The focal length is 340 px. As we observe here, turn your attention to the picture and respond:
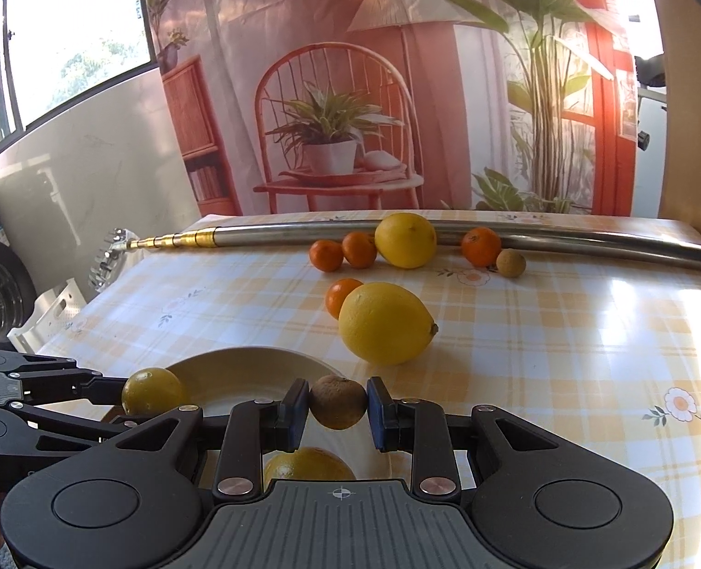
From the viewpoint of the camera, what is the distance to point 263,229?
44.1cm

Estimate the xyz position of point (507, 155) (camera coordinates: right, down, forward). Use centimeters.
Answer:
(33.4, -27.9, 64.3)

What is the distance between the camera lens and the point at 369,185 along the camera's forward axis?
809mm

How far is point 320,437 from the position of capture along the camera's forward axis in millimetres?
185

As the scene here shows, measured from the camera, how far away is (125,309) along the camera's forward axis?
37.6 centimetres

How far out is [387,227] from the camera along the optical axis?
0.324 metres

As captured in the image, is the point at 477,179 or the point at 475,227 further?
the point at 477,179

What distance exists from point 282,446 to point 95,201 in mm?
1439

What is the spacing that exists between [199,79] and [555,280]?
97.9cm

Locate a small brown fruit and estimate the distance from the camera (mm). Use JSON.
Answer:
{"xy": [339, 402], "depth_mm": 124}

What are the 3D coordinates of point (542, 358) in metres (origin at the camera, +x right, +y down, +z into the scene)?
(0.135, 0.050, 0.211)

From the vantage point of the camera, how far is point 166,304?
36.3 cm

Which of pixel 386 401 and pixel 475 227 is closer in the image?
pixel 386 401

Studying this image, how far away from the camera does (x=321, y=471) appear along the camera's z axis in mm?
124

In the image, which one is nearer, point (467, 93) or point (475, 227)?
point (475, 227)

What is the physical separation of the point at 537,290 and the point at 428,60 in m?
0.566

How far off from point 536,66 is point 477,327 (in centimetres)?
59.8

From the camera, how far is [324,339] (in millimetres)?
269
